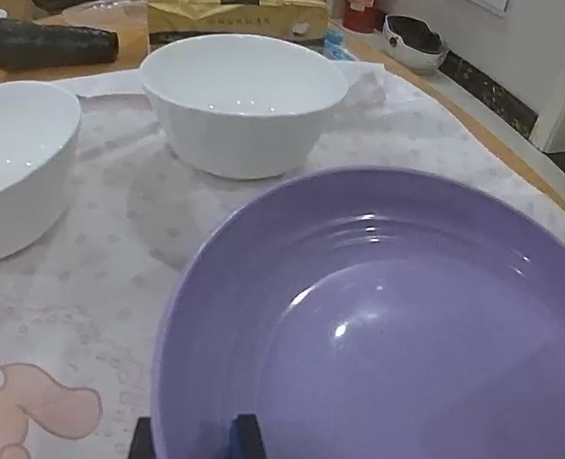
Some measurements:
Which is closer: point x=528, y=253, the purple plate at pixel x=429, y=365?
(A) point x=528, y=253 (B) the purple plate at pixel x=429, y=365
B

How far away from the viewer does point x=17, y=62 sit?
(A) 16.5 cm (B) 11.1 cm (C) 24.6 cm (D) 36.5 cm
D

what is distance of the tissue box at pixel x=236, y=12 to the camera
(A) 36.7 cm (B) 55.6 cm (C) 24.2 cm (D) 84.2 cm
A

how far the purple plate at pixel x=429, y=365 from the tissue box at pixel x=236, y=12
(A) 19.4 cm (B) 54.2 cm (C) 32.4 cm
C

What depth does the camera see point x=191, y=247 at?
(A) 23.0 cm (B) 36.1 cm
A

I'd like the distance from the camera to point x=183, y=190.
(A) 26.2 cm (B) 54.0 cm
A

